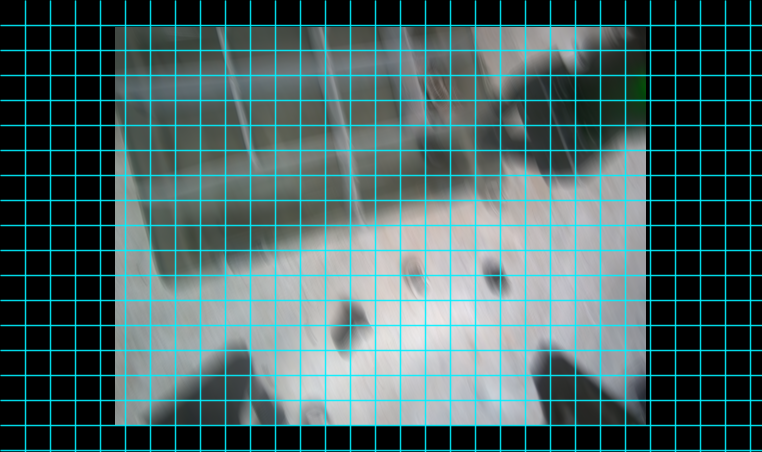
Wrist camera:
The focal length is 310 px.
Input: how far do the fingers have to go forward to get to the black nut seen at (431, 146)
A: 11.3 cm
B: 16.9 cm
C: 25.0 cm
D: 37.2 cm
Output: C
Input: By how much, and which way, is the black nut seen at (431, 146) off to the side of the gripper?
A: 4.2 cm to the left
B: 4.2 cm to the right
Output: B
